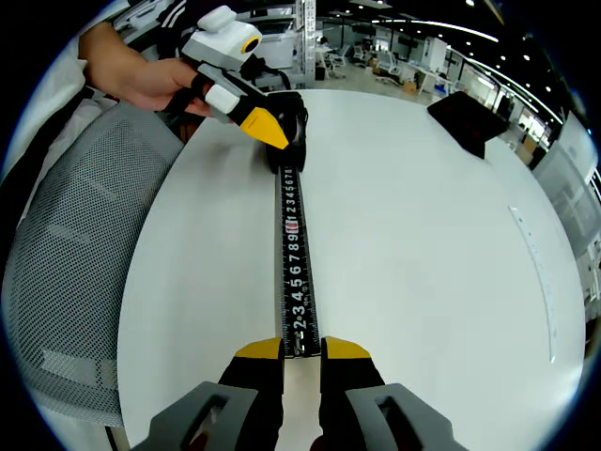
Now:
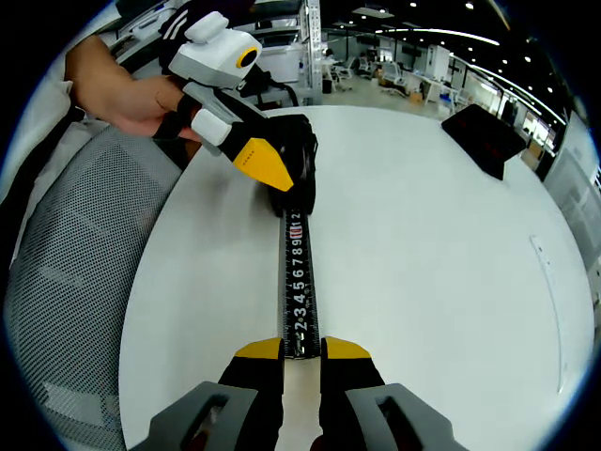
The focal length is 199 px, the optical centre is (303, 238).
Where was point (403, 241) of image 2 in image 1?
[385, 198]
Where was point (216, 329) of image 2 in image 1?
[219, 269]
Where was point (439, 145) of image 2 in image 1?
[426, 128]
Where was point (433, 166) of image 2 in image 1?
[416, 142]
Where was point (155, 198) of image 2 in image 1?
[158, 170]
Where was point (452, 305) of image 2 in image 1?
[432, 253]
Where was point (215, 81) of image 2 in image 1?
[224, 63]
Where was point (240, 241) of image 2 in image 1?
[242, 196]
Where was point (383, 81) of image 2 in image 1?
[377, 69]
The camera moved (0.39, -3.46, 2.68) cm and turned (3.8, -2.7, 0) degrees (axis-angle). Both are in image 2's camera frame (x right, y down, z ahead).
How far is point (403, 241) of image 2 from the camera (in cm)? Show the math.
In image 1: (385, 198)
Lens distortion: too large to triangulate
Estimated depth ≈ 17.5 cm
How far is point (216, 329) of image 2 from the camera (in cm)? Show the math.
In image 1: (219, 269)
Lens distortion: too large to triangulate
Estimated depth ≈ 13.5 cm
